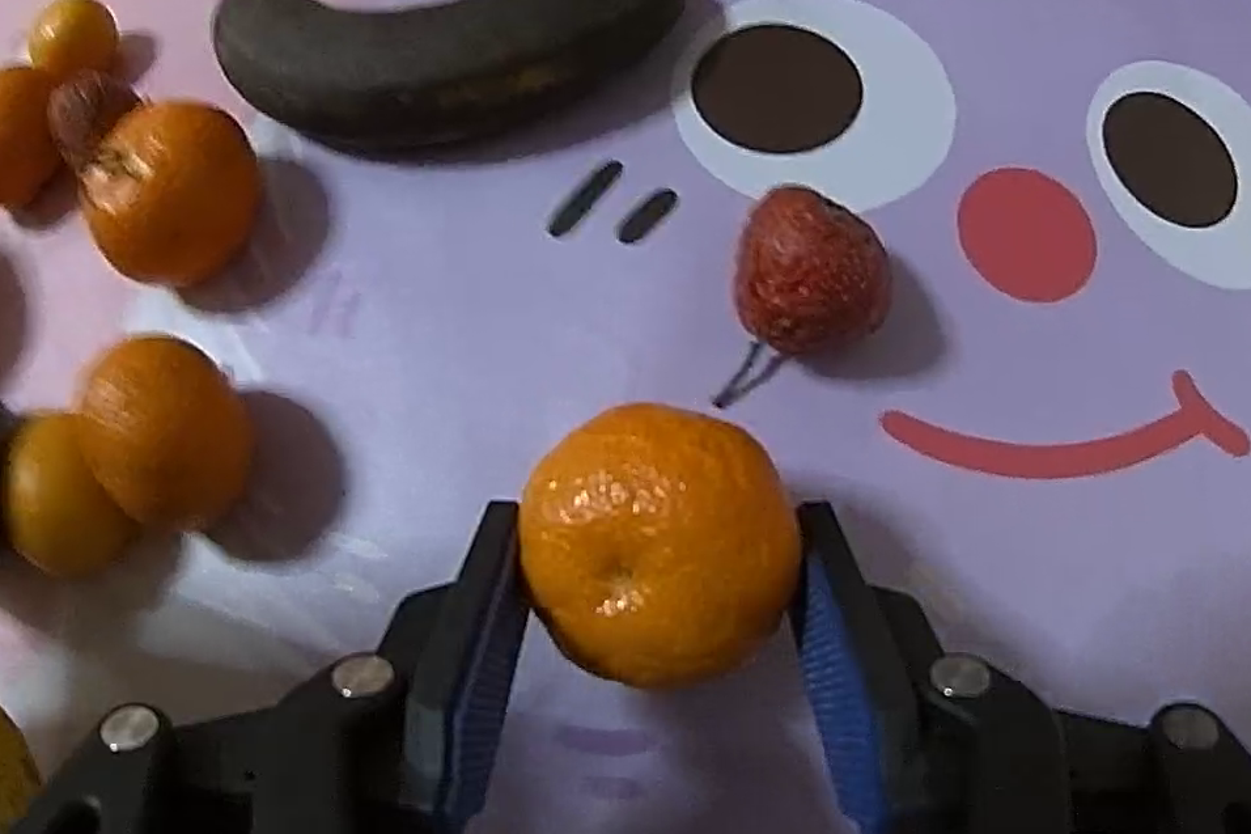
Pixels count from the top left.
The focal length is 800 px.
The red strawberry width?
29 mm
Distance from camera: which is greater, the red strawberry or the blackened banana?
the blackened banana
